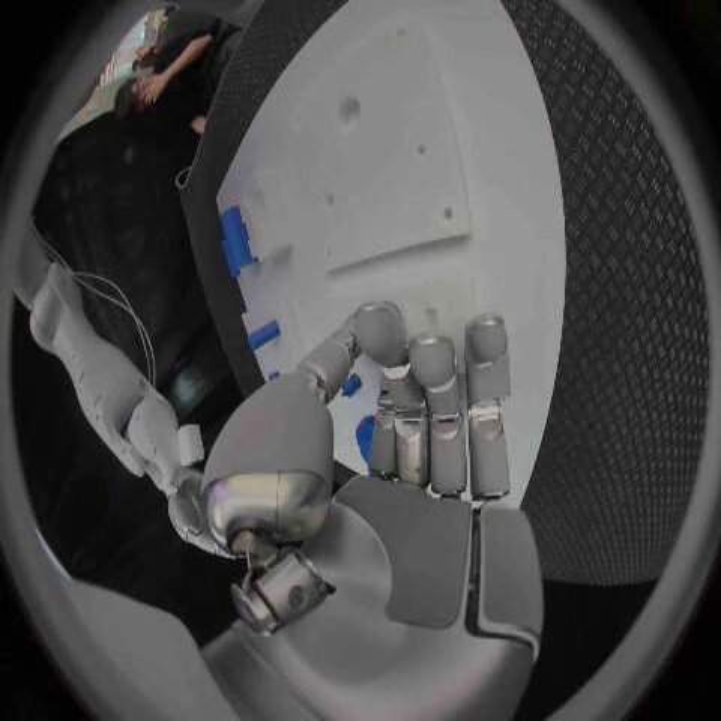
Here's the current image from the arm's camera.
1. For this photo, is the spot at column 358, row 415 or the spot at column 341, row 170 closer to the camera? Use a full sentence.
Measured from the camera, the closer of the spot at column 358, row 415 and the spot at column 341, row 170 is the spot at column 341, row 170.
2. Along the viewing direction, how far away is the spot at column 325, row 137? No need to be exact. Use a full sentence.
The distance from the camera to the spot at column 325, row 137 is 11cm.
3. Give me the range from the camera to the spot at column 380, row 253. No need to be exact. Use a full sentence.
The spot at column 380, row 253 sits 13cm from the camera.
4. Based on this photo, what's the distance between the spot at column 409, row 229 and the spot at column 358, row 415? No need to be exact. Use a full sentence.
Between the spot at column 409, row 229 and the spot at column 358, row 415, the distance is 16cm.
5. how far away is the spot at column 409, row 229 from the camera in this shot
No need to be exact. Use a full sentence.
The picture puts the spot at column 409, row 229 at a depth of 11cm.
